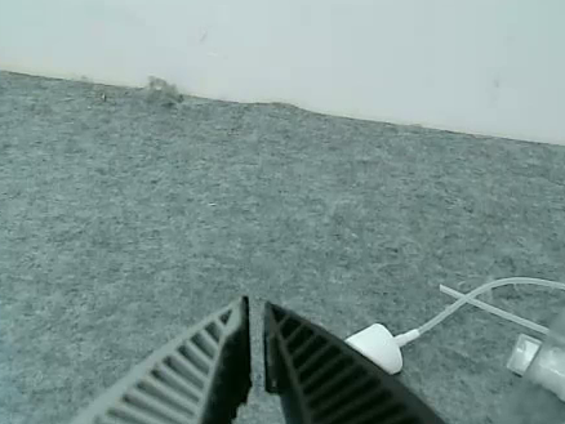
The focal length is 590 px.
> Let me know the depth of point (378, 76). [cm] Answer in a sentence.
It's roughly 52.9 cm from the lens.
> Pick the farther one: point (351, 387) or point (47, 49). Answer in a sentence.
Point (47, 49) is further.
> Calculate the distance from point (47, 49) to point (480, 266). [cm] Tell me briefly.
Approximately 44.9 cm.
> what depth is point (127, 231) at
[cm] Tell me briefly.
About 41.6 cm from the camera.
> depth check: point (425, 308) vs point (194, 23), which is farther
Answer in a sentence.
The farther one is point (194, 23).
